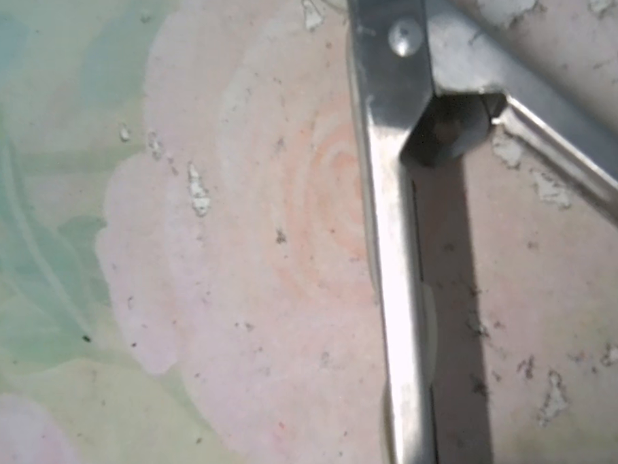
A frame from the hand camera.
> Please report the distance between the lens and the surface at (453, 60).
Approximately 0.085 meters.
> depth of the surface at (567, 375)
Depth: 0.086 meters.
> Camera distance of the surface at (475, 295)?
Somewhere near 0.093 meters.
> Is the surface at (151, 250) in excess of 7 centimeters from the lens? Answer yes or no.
Yes
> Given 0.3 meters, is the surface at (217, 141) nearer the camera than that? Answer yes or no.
Yes
